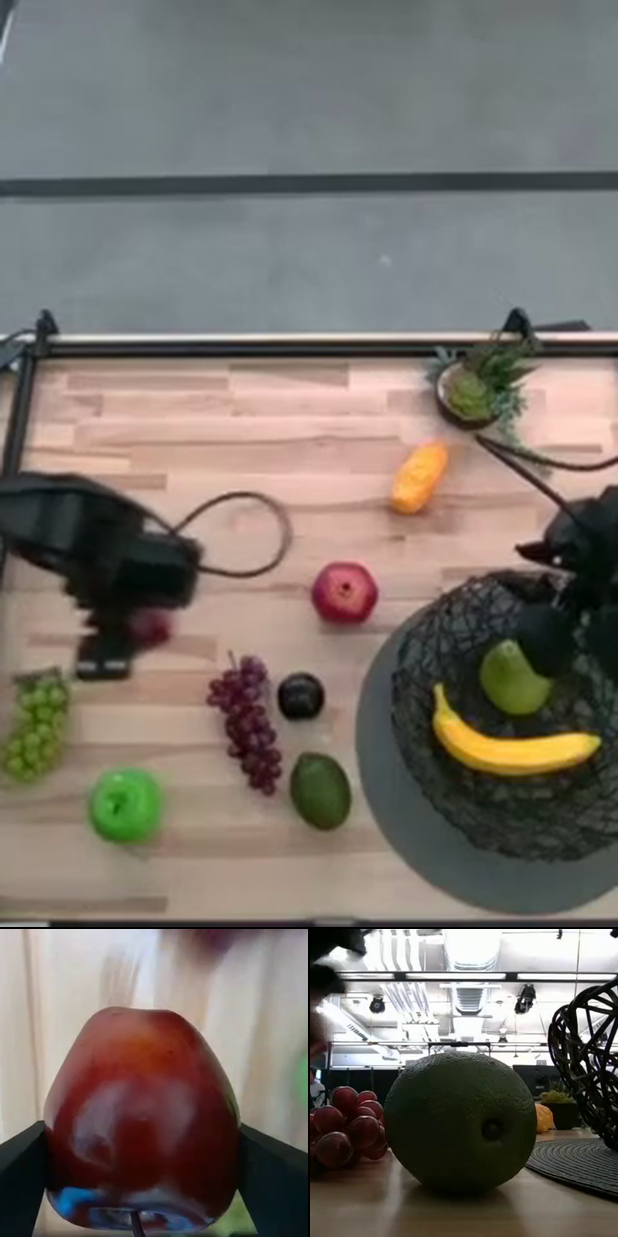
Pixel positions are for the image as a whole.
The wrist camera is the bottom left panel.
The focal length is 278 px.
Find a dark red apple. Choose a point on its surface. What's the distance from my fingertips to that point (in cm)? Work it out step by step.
Where the fingertips would meet: pixel (140, 1134), depth: about 11.0 cm
Dark red apple: pixel (139, 1112), depth: about 8.2 cm
Forward = object depth - fingertip depth = 8.2 - 11.0 = -2.8 cm
Right of the fingertips: about -0.3 cm
Down from the fingertips: about -1.1 cm
Straight-line distance = sqrt(forward^2 + right^2 + down^2) = sqrt((-2.8)^2 + (-0.3)^2 + (-1.1)^2) = 3.0 cm
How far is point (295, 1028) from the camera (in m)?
0.285
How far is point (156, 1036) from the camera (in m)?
0.092
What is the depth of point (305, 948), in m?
0.260
